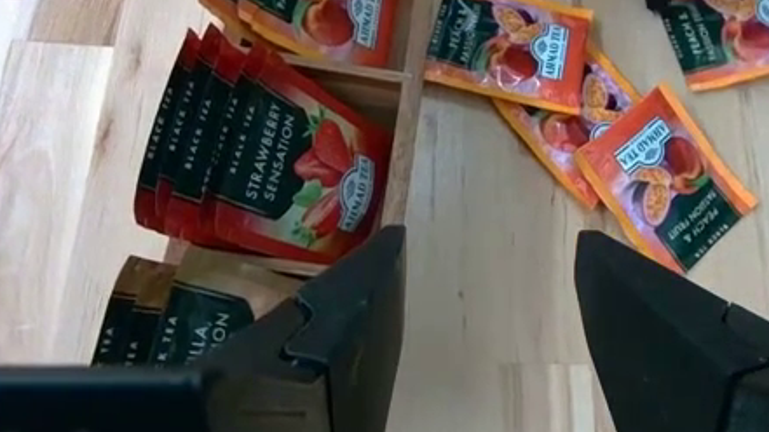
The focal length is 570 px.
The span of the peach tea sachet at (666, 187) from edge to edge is 7.4 cm.
